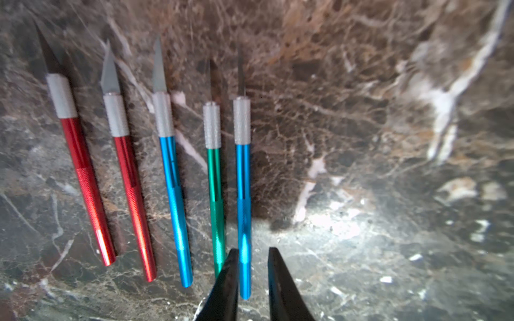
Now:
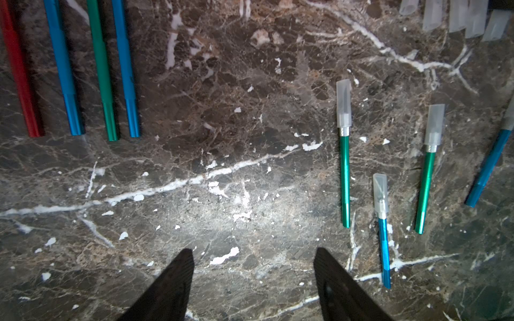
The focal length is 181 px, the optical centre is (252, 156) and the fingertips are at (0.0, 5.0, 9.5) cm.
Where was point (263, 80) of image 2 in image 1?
[442, 248]
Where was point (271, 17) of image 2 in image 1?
[491, 159]
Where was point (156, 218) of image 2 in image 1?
out of view
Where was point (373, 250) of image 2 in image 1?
out of view
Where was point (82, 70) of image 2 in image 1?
[195, 218]
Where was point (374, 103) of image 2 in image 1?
out of view
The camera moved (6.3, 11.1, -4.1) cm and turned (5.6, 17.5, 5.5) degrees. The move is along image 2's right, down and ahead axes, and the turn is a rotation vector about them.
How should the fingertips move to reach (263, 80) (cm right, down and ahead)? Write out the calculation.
Match in image 1: (442, 248)
Lens distortion: small
With the camera's turn undone = (442, 248) rotated by (-5.6, -17.5, -5.5) degrees = (364, 234)
Shift in y = 234 − 80 = 154 px
Pixels from centre = 234 − 156 = 78 px
Depth = (focal length × move down − pixels from centre × move ahead) ÷ shift = (181 × 11.1 − 78 × (-4.1)) ÷ 154 = (2009.1 − (-319.8)) ÷ 154 = 2328.9 ÷ 154 = 15.1 cm
Right of the camera ≈ 0.9 cm
Down from the camera ≈ -5.9 cm
From the fingertips = (right, down, depth) − fingertips = (0.9, -5.9, 15.1) − (0.0, 5.0, 9.5) = (0.9, -10.9, 5.6) cm
Would the fingertips close on that exact spot? no
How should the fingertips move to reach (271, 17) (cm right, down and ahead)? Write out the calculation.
Match in image 1: (491, 159)
Lens distortion: small
With the camera's turn undone = (491, 159) rotated by (-5.6, -17.5, -5.5) degrees = (381, 159)
Shift in y = 159 − 17 = 142 px
Pixels from centre = 159 − 156 = 3 px
Depth = (focal length × move down − pixels from centre × move ahead) ÷ shift = (181 × 11.1 − 3 × (-4.1)) ÷ 142 = (2009.1 − (-12.3)) ÷ 142 = 2021.4 ÷ 142 = 14.2 cm
Right of the camera ≈ 1.5 cm
Down from the camera ≈ -10.2 cm
From the fingertips = (right, down, depth) − fingertips = (1.5, -10.2, 14.2) − (0.0, 5.0, 9.5) = (1.5, -15.2, 4.7) cm
Would the fingertips close on that exact spot? no
